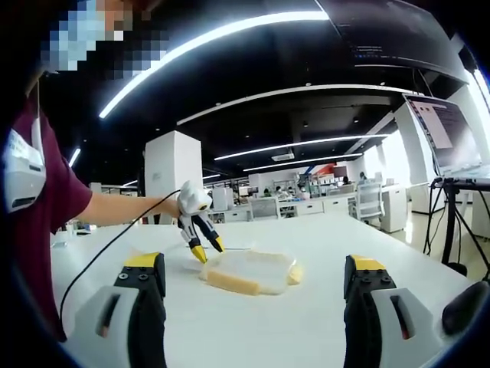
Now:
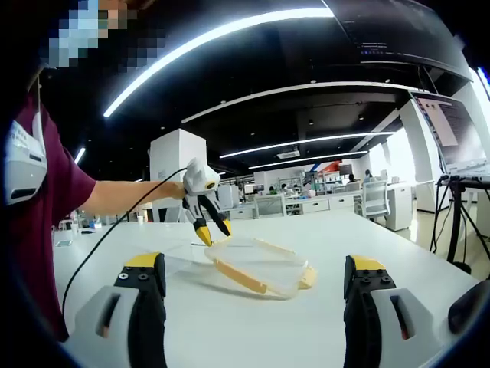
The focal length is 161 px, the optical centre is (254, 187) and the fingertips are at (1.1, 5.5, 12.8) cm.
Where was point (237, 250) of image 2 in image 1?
[232, 253]
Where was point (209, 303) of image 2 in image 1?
[205, 305]
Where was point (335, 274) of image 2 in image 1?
[334, 275]
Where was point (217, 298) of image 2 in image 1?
[213, 300]
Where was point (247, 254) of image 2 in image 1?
[242, 256]
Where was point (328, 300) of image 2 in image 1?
[323, 301]
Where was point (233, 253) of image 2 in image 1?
[229, 256]
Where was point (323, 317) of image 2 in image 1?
[318, 318]
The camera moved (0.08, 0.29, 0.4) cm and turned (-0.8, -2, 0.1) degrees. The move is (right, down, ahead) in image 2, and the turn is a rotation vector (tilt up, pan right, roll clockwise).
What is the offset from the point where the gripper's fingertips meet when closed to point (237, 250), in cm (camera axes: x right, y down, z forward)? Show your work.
Same point in image 1: (232, 253)
Lens distortion: small
Without the rotation = (232, 253) rotated by (0.8, 2, -0.1) degrees = (238, 250)
Disparity in x = 238 - 237 = 1 px, too small to triangulate
Estimated depth ≈ 34.3 cm
Right of the camera ≈ -3.8 cm
Down from the camera ≈ 14.1 cm
From the fingertips = (right, down, depth) - fingertips = (-3.8, 14.1, 34.3) - (1.1, 5.5, 12.8) = (-4.9, 8.6, 21.5) cm
If I closed now, would that point be between the fingertips? no
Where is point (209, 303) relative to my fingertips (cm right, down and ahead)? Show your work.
Same point in image 1: (205, 305)
Lens distortion: too large to triangulate
Estimated depth ≈ 20.8 cm
Right of the camera ≈ -7.5 cm
Down from the camera ≈ 19.2 cm
From the fingertips = (right, down, depth) - fingertips = (-7.5, 19.2, 20.8) - (1.1, 5.5, 12.8) = (-8.6, 13.7, 8.0) cm
If I closed now, would that point be between the fingertips? no
